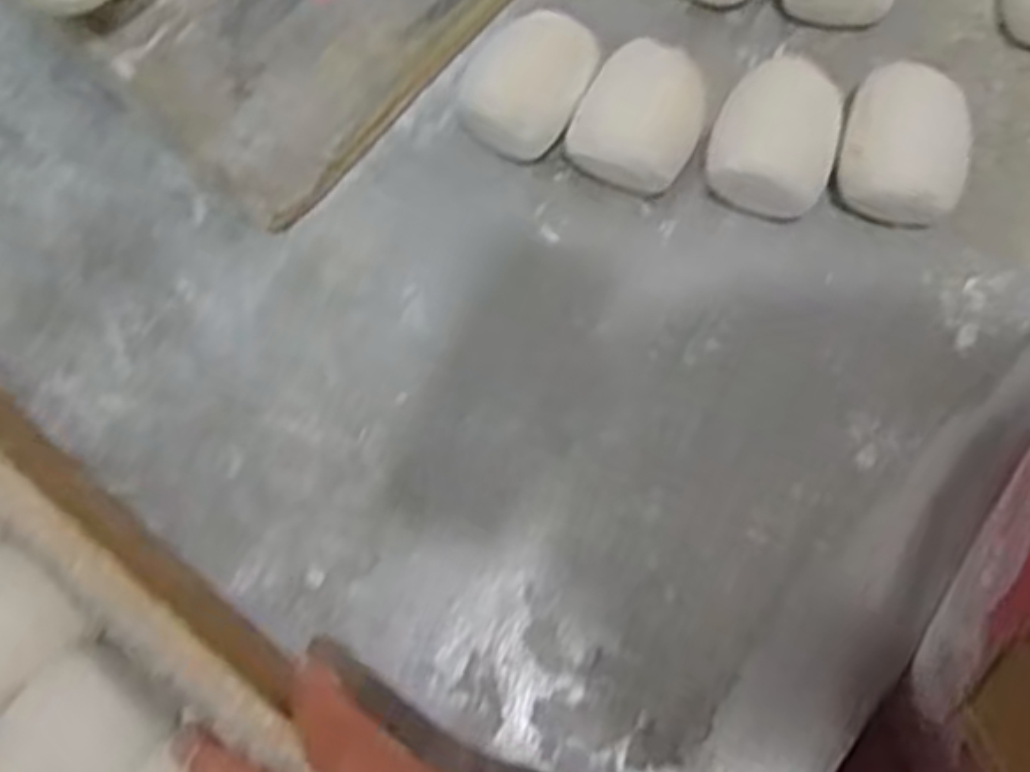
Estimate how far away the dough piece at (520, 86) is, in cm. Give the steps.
Edges: (566, 14), (494, 152)
Real size ≈ 6.8 cm
Size in pixels = √((566 − 494)² + (152 − 14)²) = 156 px
Focal length ≈ 1190 px
Depth = focal length × real size ÷ size in pixels = 1190 × 6.8 ÷ 156 = 51.9 cm
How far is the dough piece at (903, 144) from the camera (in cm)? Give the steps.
Edges: (904, 61), (904, 228)
Real size ≈ 6.9 cm
Size in pixels = 228 − 61 = 167 px
Depth = focal length × real size ÷ size in pixels = 1190 × 6.9 ÷ 167 = 49.2 cm
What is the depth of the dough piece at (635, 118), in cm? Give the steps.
Edges: (677, 48), (608, 186)
Real size ≈ 6.5 cm
Size in pixels = √((677 − 608)² + (186 − 48)²) = 154 px
Depth = focal length × real size ÷ size in pixels = 1190 × 6.5 ÷ 154 = 50.2 cm
